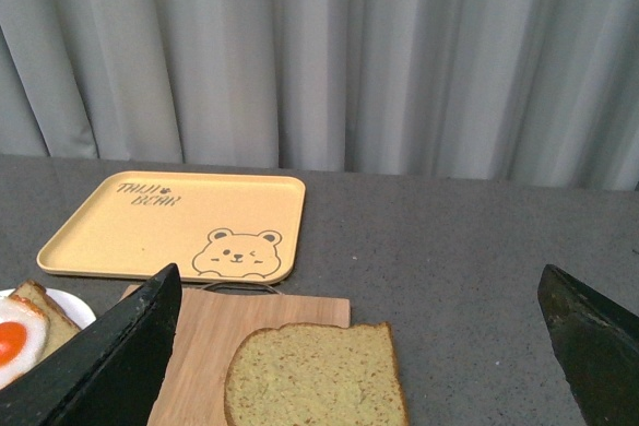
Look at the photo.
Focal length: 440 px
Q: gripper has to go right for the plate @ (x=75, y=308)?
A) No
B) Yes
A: A) No
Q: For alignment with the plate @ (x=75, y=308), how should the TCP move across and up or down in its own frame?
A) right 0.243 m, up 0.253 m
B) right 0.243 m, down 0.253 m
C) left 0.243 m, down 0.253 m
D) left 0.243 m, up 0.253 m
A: C) left 0.243 m, down 0.253 m
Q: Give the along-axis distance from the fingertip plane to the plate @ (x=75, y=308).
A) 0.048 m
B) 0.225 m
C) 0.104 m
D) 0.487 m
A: B) 0.225 m
